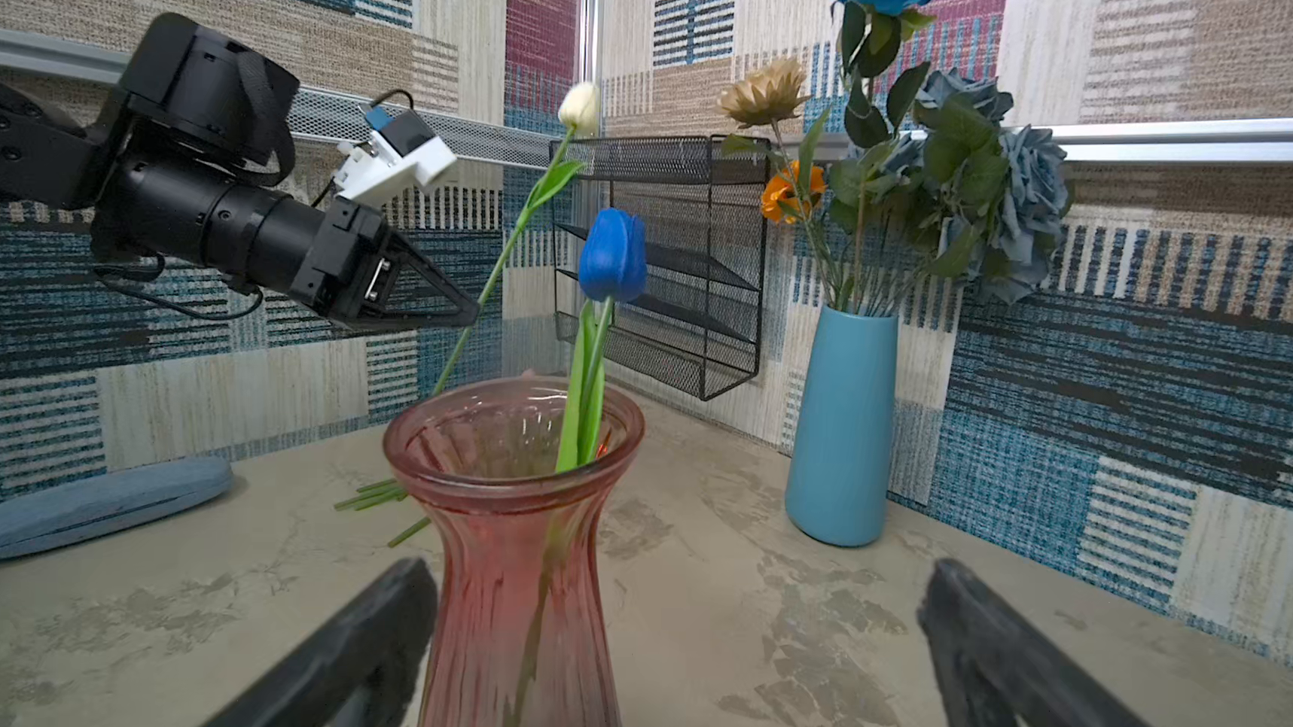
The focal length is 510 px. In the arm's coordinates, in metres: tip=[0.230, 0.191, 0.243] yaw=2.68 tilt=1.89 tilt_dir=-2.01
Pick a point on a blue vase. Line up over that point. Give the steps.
Blue vase: pixel (844, 421)
Going straight down, the gripper lands: below the image
Gap right in the image ≈ 0.170 m
Gap up in the image ≈ 0.372 m
Image right, in the arm's axes = (cos(yaw), sin(yaw)) = (cos(2.68), sin(2.68)) = (-0.895, 0.445)
Image up, in the arm's axes = (-sin(yaw), cos(yaw)) = (-0.445, -0.895)
Move = gap right * image right + gap up * image up = 0.170 * (-0.895, 0.445) + 0.372 * (-0.445, -0.895) = (-0.318, -0.257) m
New position = tip + move = (0.230, 0.191) + (-0.318, -0.257) = (-0.088, -0.066) m
Length of the move = sqrt((-0.318)^2 + (-0.257)^2) = 0.409 m
Already lined up (within 0.02 m)? 0.409 >= 0.02, so no
